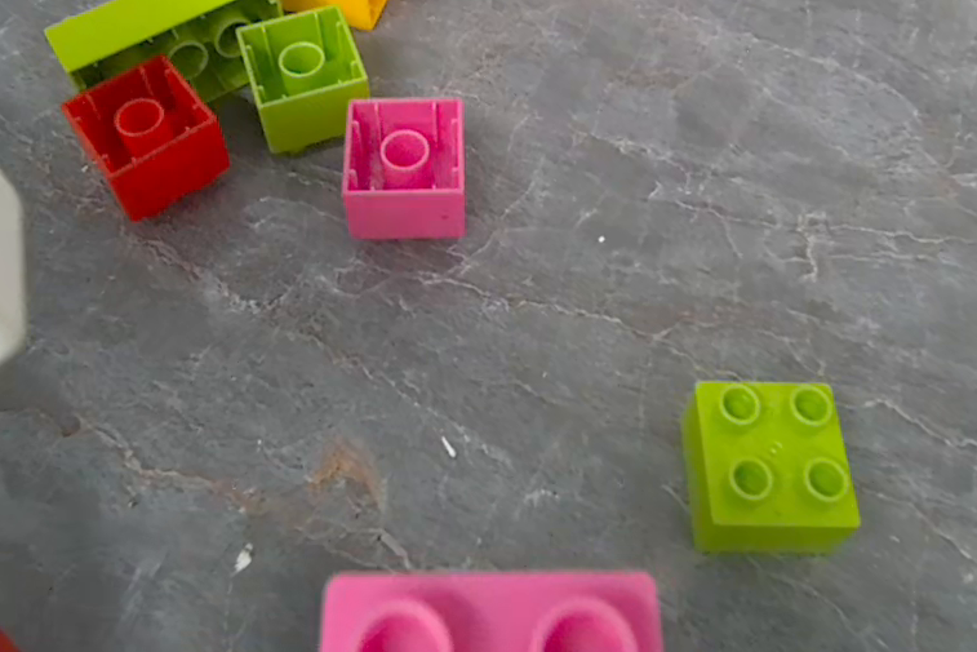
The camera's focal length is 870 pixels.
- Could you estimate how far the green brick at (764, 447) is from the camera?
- 19.4 cm
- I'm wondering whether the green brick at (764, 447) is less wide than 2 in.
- yes
